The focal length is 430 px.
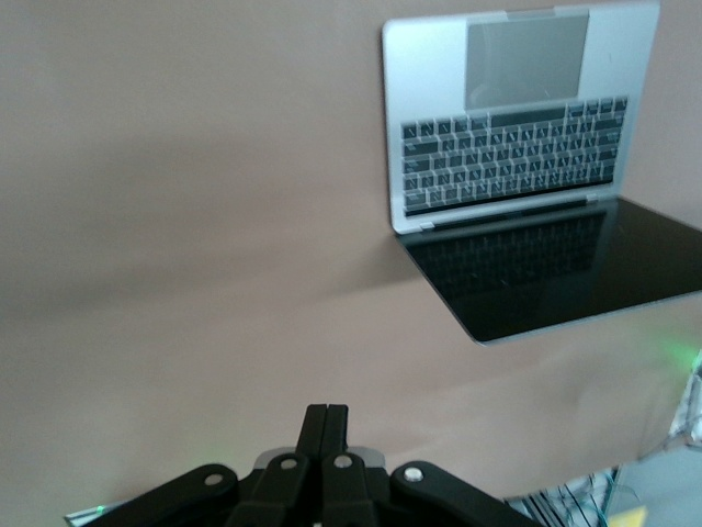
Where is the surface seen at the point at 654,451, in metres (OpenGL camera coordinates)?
(0.599, -0.366, -0.841)

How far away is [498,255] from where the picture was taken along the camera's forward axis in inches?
16.93

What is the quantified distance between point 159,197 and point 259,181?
9.8 cm

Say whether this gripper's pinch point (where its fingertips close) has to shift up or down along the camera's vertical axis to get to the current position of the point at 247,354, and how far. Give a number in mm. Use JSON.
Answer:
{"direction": "down", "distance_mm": 42}

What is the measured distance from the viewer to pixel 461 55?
0.418 m

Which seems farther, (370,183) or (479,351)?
(479,351)

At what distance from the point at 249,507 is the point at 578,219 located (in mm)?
497

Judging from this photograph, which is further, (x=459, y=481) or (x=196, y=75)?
(x=196, y=75)

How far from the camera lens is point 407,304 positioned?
54.3cm

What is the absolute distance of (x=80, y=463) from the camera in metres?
0.534

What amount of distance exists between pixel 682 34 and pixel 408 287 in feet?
1.347

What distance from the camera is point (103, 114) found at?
374 millimetres

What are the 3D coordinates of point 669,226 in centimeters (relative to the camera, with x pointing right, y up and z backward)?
(33.2, 4.4, -44.4)

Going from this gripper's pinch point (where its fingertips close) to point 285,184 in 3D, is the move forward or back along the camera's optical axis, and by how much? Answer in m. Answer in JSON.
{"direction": "forward", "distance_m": 0.275}

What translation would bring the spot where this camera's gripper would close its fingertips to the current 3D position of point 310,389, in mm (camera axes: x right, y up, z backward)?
(-47, -98, -401)

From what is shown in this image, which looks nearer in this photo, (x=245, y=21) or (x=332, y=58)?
(x=245, y=21)

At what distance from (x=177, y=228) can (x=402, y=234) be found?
24.3 centimetres

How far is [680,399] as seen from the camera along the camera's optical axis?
78.1cm

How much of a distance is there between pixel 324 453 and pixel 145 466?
0.551 metres

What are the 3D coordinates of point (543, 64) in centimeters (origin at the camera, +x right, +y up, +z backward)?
(19.8, 21.4, -44.1)

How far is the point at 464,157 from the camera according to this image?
0.466 meters

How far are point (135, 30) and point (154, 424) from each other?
17.36 inches

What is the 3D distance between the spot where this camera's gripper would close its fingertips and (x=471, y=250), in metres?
0.320

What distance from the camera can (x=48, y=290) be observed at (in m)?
0.430

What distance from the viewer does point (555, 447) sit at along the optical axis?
0.756m

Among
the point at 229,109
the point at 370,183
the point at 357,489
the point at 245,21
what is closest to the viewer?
the point at 357,489

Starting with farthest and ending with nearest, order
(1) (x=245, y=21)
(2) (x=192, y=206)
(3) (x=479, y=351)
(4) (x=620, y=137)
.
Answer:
1. (3) (x=479, y=351)
2. (4) (x=620, y=137)
3. (2) (x=192, y=206)
4. (1) (x=245, y=21)
